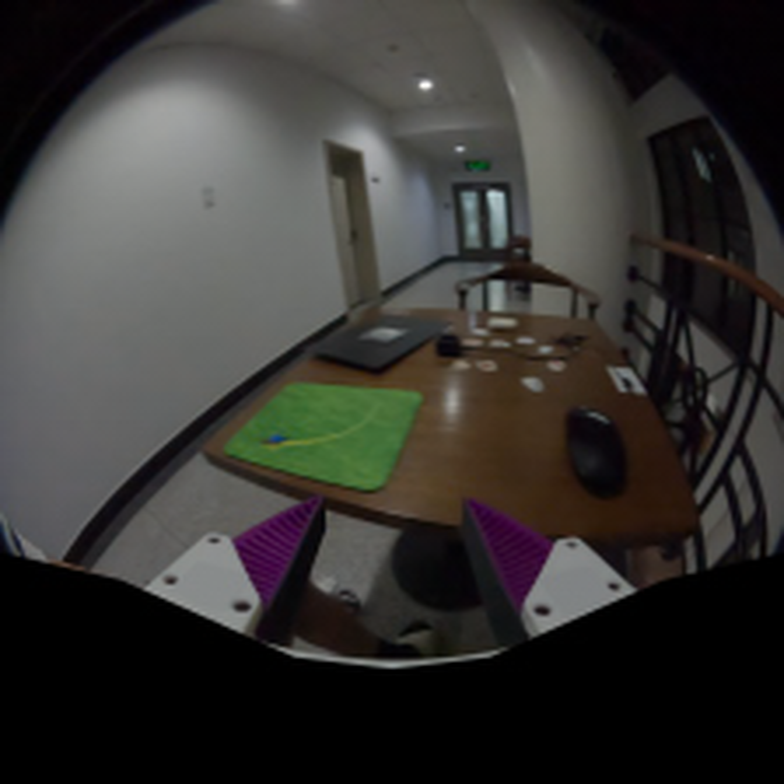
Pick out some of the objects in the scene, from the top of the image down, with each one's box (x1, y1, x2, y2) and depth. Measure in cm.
wooden chair: [455, 262, 602, 318], 131.6 cm
black laptop: [315, 315, 448, 371], 66.1 cm
small black box: [438, 332, 462, 357], 59.4 cm
green mouse pad: [224, 385, 424, 490], 40.8 cm
black computer mouse: [567, 410, 626, 497], 27.2 cm
small white piece: [147, 532, 262, 637], 6.5 cm
small white piece: [522, 539, 634, 637], 6.5 cm

